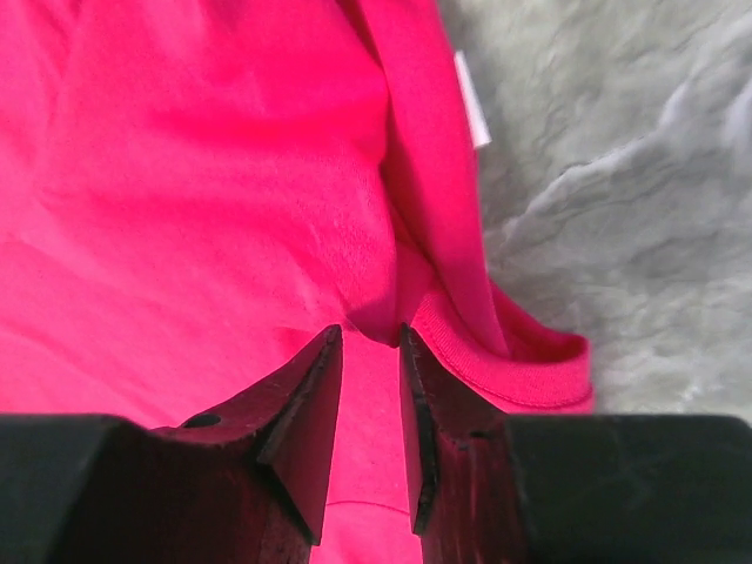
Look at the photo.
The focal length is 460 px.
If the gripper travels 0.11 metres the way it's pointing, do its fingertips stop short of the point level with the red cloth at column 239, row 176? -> Nope.
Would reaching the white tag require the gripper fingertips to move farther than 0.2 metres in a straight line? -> Nope.
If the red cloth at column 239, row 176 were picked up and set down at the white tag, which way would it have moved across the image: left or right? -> Right.
